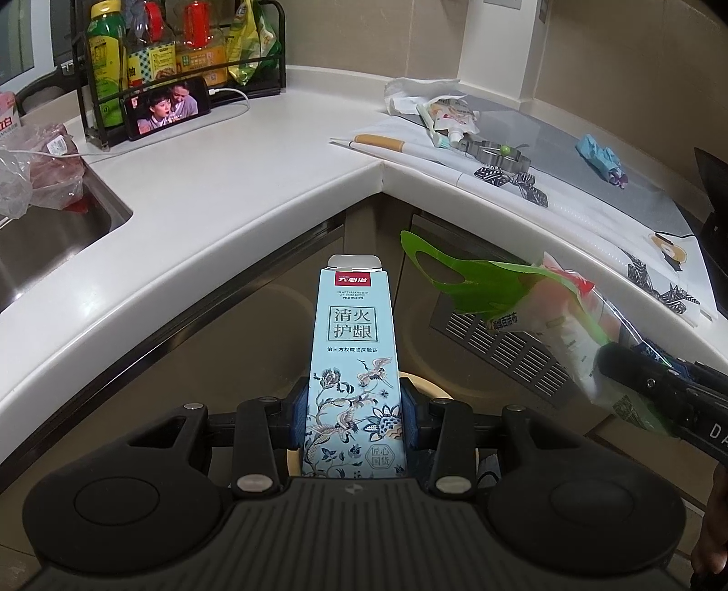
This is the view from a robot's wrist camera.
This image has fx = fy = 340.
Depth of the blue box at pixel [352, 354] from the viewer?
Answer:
Maybe 0.136 metres.
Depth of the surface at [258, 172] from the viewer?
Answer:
Maybe 0.318 metres.
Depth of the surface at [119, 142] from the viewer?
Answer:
Maybe 0.425 metres.
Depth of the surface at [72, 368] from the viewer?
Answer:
Maybe 0.162 metres.
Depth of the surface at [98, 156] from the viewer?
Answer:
Maybe 0.395 metres.
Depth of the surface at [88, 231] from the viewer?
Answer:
Maybe 0.436 metres.
